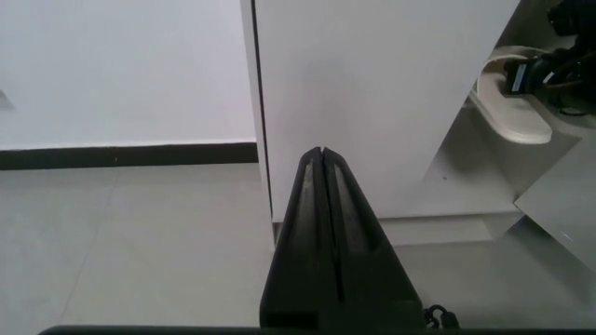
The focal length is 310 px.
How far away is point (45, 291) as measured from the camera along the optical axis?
1.755 ft

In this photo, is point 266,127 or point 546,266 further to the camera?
point 546,266

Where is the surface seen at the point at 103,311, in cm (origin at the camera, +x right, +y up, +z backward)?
(-33.0, -24.3, -51.8)

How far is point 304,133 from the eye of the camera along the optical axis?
33.5cm

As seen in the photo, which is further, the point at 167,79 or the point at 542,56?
the point at 167,79

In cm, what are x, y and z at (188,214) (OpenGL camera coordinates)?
(-22.0, -9.0, -62.6)

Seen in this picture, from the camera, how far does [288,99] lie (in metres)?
0.298

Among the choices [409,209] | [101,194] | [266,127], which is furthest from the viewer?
[101,194]

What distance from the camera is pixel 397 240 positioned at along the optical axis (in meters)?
0.598

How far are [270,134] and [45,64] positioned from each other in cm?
45.6

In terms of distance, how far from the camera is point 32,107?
1.864 ft

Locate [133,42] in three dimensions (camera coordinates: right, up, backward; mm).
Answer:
(-262, 209, -488)

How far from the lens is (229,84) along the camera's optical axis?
21.61 inches

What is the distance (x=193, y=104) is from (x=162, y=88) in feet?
0.194

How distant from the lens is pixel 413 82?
29.3 cm

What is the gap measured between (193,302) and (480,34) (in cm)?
55.8

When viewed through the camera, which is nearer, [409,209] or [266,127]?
[266,127]

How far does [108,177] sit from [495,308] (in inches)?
32.63

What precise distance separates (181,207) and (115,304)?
207 mm

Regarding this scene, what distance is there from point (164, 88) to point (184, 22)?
133mm

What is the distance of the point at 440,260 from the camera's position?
585mm

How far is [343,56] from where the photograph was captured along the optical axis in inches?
10.52

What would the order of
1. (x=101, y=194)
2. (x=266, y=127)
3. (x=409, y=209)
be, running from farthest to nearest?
(x=101, y=194), (x=409, y=209), (x=266, y=127)
